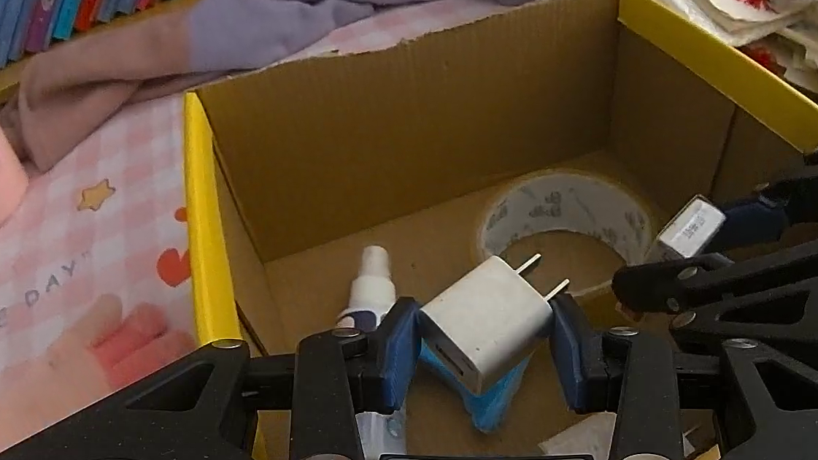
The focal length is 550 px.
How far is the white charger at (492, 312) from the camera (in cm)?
14.2
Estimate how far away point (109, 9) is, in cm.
47.7
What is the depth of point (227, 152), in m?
0.237
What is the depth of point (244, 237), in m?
0.251
